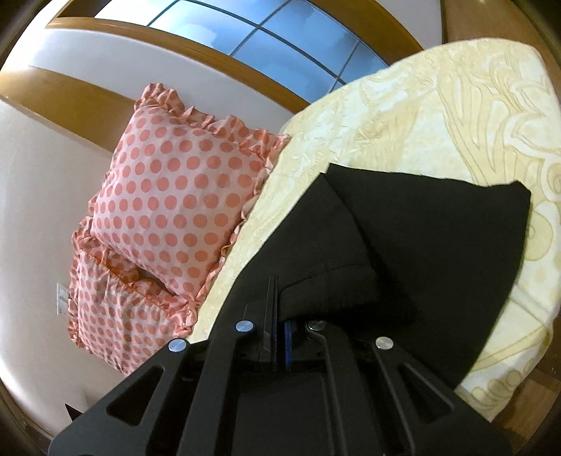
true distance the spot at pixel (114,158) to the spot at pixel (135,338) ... 49.6 cm
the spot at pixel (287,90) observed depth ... 60.3 cm
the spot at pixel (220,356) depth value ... 6.0 cm
